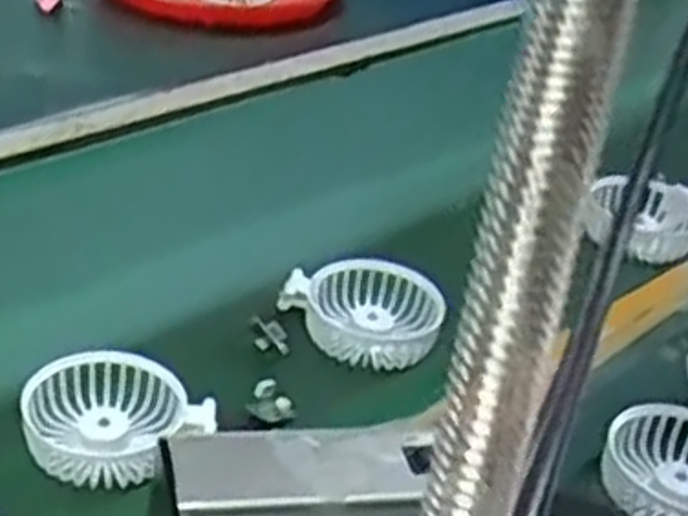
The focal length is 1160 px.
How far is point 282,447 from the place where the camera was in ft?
1.424

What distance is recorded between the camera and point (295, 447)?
1.425 feet

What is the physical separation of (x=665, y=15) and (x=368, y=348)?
2.963 feet

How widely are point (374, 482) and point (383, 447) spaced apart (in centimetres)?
1.5

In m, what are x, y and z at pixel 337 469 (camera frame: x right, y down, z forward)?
(-0.003, 0.078, 0.430)

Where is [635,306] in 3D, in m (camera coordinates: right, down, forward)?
(0.196, 0.033, 0.800)

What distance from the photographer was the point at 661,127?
126.6 cm

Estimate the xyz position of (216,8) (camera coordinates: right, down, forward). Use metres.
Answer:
(-0.125, -0.245, 1.138)

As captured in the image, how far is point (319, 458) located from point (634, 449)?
0.284 metres

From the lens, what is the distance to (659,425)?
671 millimetres

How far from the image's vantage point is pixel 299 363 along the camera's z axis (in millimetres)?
708

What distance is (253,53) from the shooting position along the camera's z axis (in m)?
1.155

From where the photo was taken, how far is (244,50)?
1154 mm

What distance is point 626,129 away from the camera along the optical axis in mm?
1330

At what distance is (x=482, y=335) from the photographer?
0.388ft
